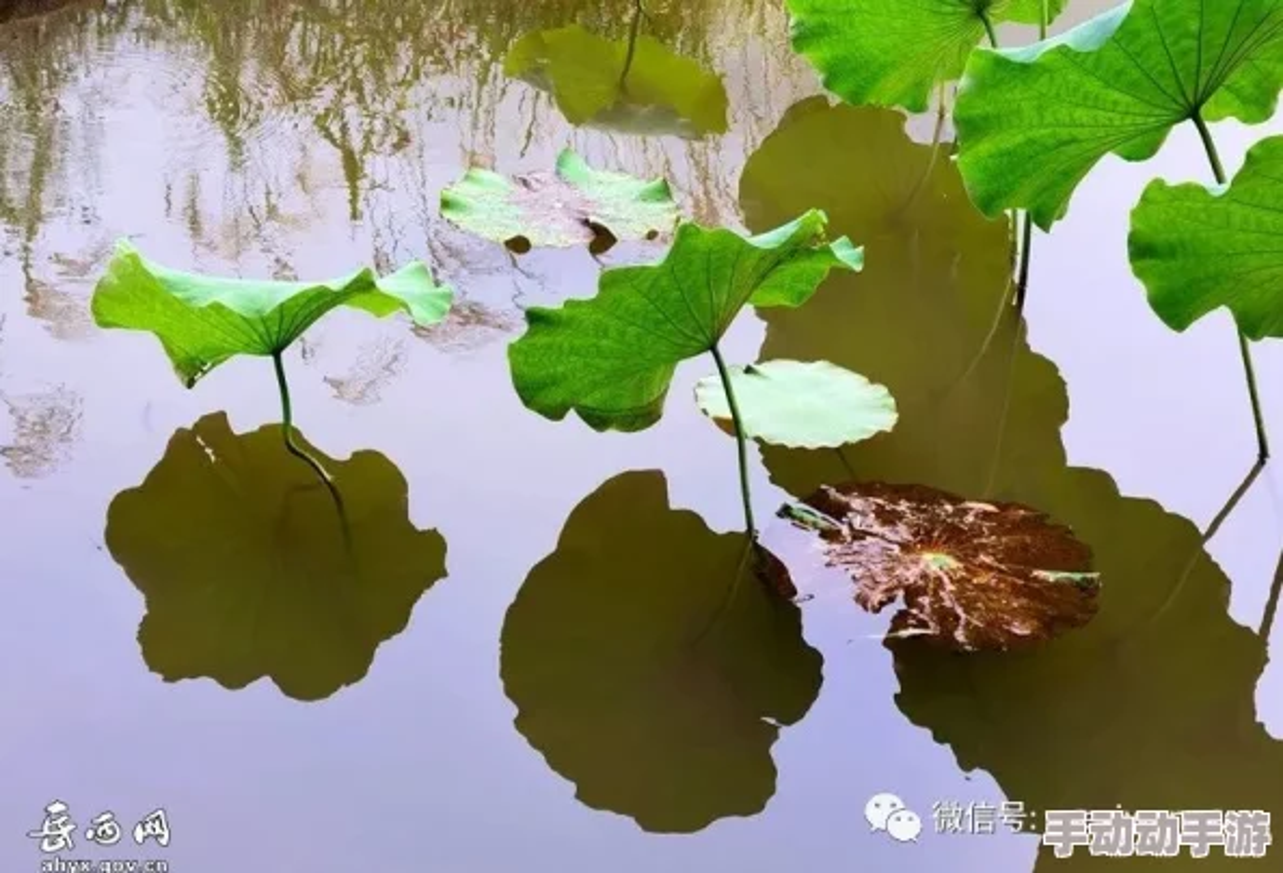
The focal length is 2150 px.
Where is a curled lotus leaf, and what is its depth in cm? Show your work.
Position in the image: (247, 305)
Endpoints: (96, 314), (450, 301)
Size in the image = √((450 − 96)² + (314 − 301)²) = 354 px
Physical size ≈ 39.4 cm
Depth = focal length × physical size / size in the image = 2150 × 39.4 / 354 = 239.3 cm
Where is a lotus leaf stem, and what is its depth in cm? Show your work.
Position in the image: (1243, 342)
Endpoints: (1199, 113), (1264, 459)
Size in the image = √((1264 − 1199)² + (459 − 113)²) = 352 px
Physical size ≈ 42.5 cm
Depth = focal length × physical size / size in the image = 2150 × 42.5 / 352 = 259.6 cm
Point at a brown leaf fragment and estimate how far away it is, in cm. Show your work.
Position in the image: (957, 565)
Endpoints: (804, 502), (1098, 606)
Size in the image = √((1098 − 804)² + (606 − 502)²) = 312 px
Physical size ≈ 33.9 cm
Depth = focal length × physical size / size in the image = 2150 × 33.9 / 312 = 233.6 cm
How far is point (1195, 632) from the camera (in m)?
2.363
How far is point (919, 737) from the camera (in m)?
2.224
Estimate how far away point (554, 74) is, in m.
3.721
